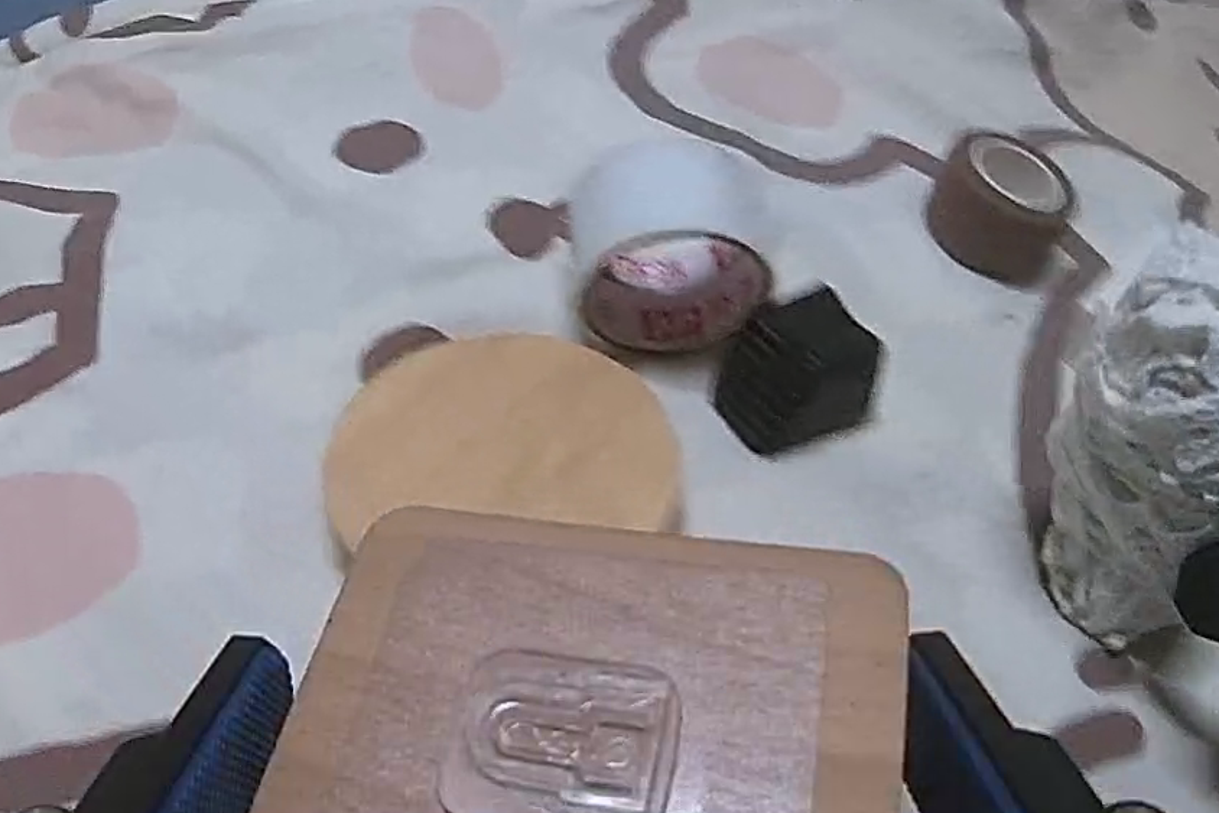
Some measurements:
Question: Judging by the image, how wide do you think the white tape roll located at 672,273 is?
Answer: Probably around 3.9 cm.

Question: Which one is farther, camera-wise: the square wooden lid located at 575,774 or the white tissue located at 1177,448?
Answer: The white tissue is further.

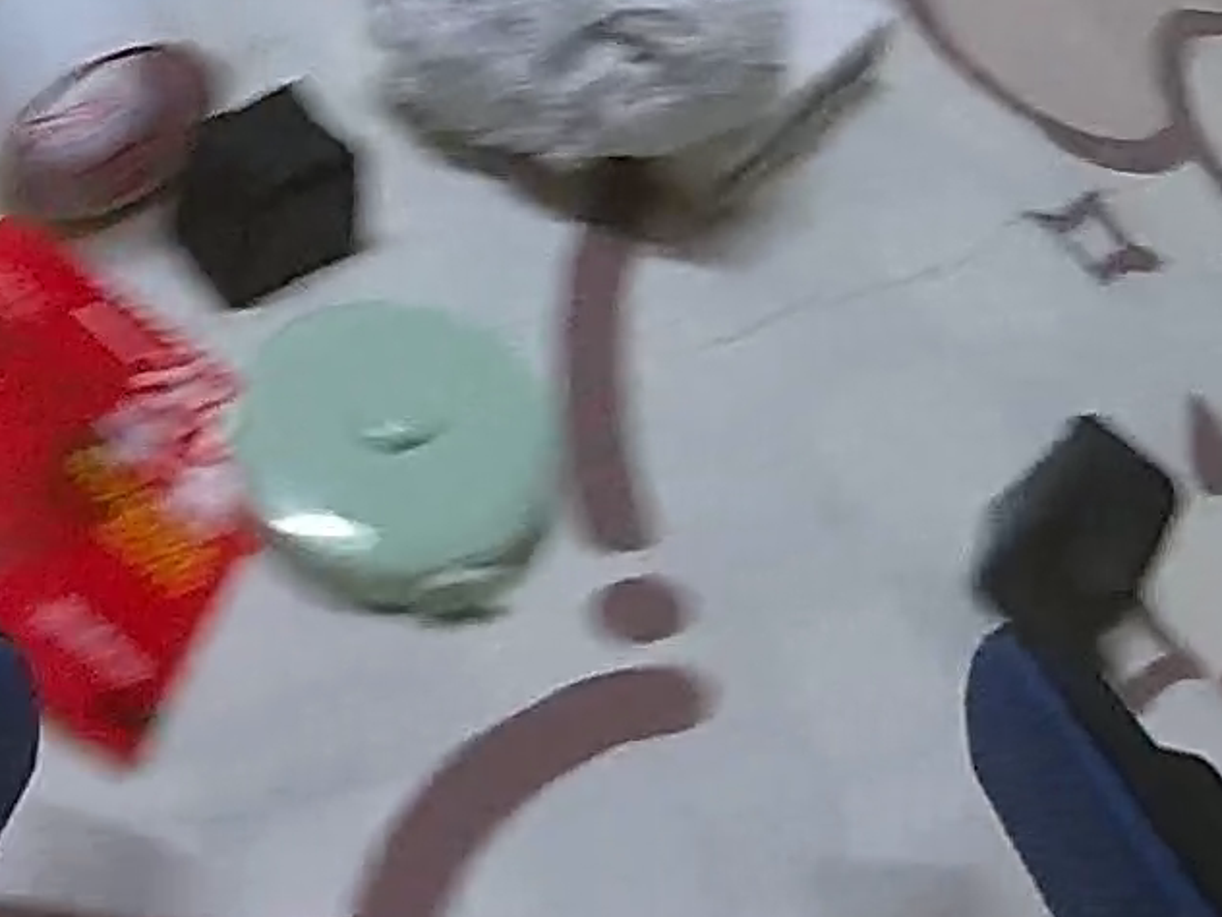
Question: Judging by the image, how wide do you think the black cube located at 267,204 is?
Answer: Probably around 3.4 cm.

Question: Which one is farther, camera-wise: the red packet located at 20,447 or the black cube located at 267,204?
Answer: The black cube is further.

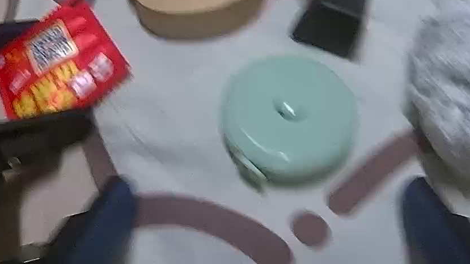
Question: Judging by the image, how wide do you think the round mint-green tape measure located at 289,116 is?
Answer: Probably around 4.8 cm.

